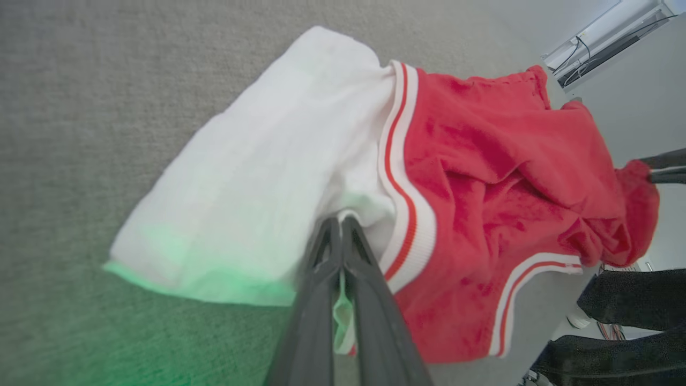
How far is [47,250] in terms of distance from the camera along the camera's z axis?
0.219 ft

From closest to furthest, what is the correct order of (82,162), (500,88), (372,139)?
(82,162) → (372,139) → (500,88)

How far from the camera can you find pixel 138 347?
0.072m

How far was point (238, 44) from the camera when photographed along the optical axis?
119 millimetres

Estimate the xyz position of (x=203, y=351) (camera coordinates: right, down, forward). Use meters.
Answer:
(-0.042, 0.051, 0.080)

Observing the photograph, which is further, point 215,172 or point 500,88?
point 500,88

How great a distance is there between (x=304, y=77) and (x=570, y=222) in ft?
0.719

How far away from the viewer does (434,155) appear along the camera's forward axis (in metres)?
0.140

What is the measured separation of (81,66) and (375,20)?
0.550 ft

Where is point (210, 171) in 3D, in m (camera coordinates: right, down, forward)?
(-0.044, -0.005, 0.090)

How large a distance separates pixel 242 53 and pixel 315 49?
0.034 metres

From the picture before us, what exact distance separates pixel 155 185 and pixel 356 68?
0.339 feet

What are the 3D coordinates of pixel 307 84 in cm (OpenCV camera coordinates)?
(-1.5, -4.6, 12.0)

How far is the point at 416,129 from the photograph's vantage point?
0.143m

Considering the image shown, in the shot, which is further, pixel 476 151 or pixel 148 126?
pixel 476 151

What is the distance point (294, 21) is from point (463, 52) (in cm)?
16.6

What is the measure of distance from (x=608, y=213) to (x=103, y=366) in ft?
1.090

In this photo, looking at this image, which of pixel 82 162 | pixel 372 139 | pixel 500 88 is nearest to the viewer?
pixel 82 162

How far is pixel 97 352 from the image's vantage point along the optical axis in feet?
0.219

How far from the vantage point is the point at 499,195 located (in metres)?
0.164

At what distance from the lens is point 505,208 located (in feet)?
0.562

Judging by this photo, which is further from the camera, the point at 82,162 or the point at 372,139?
the point at 372,139

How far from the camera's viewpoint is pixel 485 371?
0.151 m
